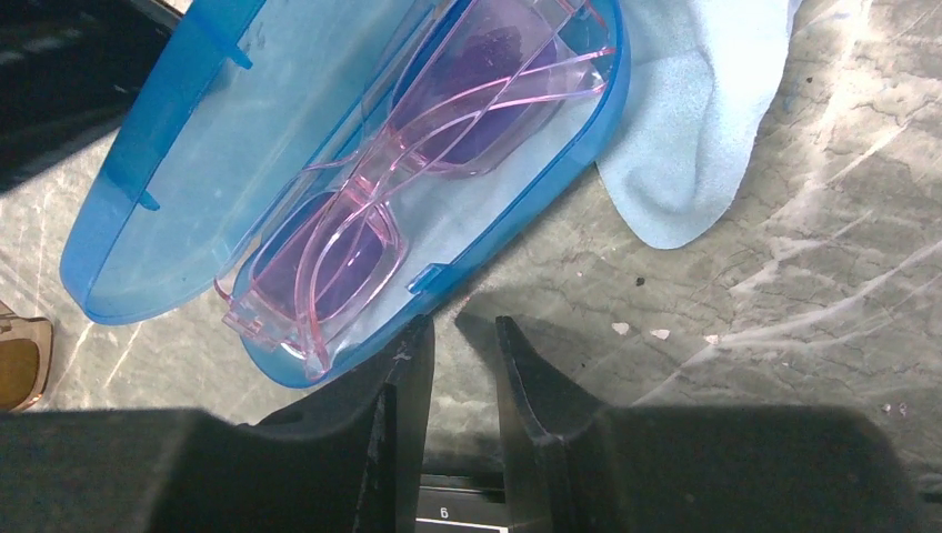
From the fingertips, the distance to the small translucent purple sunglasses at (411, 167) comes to 50 mm.
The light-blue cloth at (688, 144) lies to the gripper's right.
